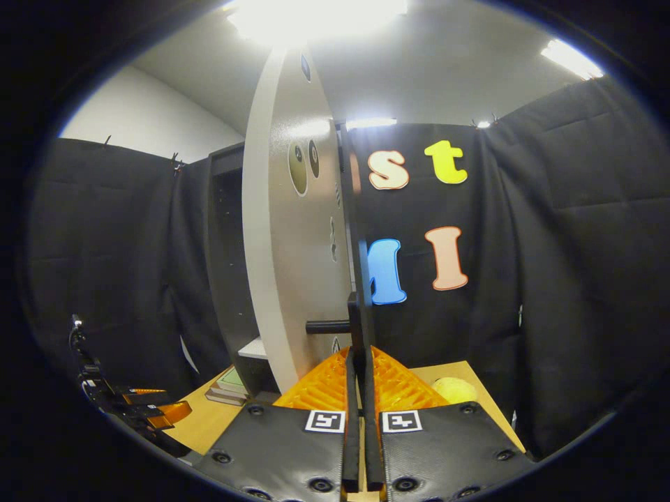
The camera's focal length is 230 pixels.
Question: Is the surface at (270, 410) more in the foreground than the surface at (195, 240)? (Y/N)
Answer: Y

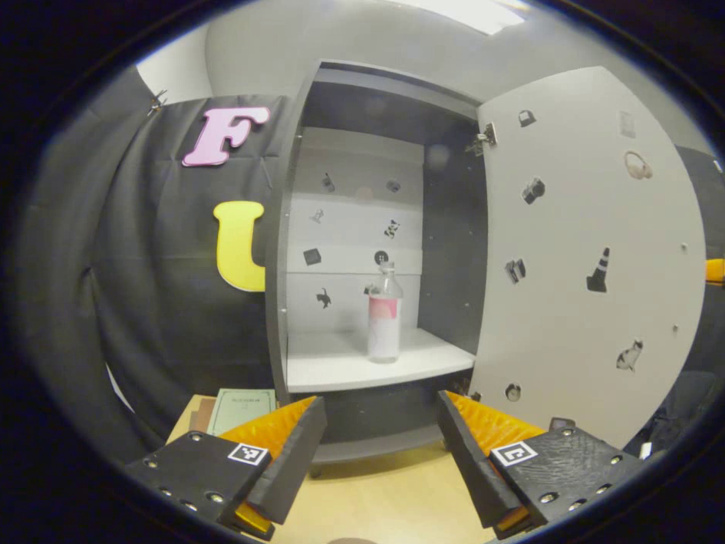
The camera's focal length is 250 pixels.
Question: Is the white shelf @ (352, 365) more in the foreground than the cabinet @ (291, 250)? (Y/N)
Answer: Y

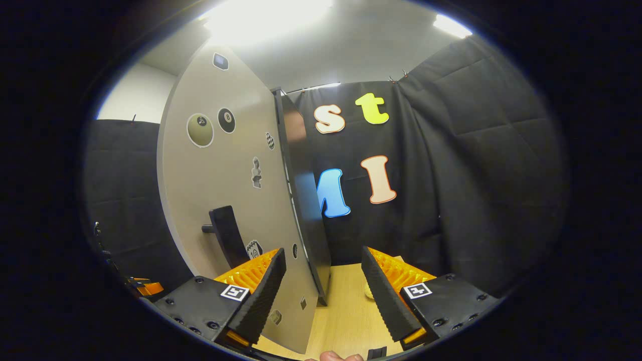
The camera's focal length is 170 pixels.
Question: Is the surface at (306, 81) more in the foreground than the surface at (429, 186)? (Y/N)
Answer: N

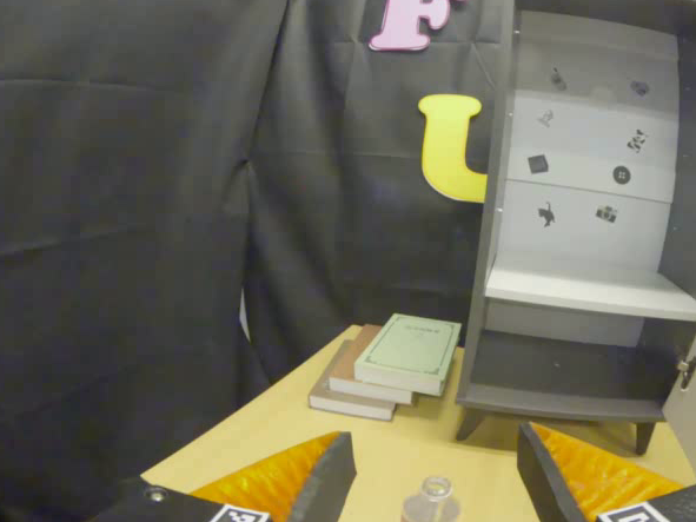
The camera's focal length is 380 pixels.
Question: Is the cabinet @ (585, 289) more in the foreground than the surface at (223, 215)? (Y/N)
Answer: Y

